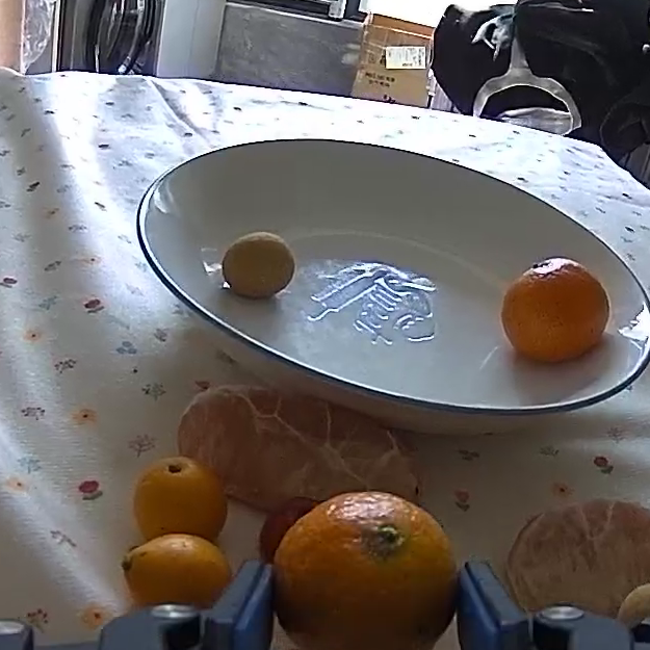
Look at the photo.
Operator: Which has less clearance from the photo's bottom edge, the orange located at [363, 572] or the pale round fruit located at [259, 262]?
Robot: the orange
Operator: If I tell you to grab whichever is farther left in the image, which do you take, the orange located at [363, 572] or the pale round fruit located at [259, 262]?
Robot: the pale round fruit
Operator: Would a right-to-left scan of this photo reach the orange located at [363, 572] before the pale round fruit located at [259, 262]?
Robot: yes
